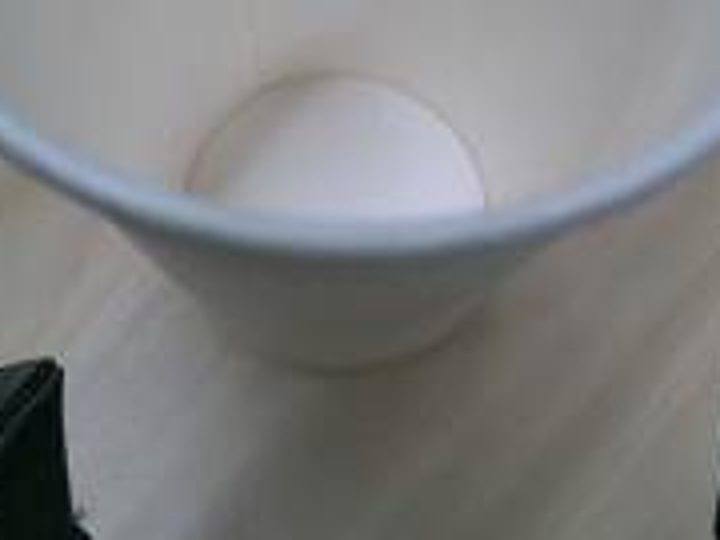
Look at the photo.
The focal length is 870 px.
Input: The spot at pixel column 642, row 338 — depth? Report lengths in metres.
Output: 0.173 metres.
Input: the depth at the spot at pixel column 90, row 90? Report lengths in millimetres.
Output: 107 millimetres.
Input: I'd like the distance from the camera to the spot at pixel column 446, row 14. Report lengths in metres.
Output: 0.155 metres.
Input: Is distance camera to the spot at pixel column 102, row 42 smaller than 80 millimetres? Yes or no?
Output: No.
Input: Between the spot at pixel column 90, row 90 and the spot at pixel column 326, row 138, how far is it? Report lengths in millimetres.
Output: 79 millimetres.
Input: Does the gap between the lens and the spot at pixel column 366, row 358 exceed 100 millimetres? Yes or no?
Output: Yes.
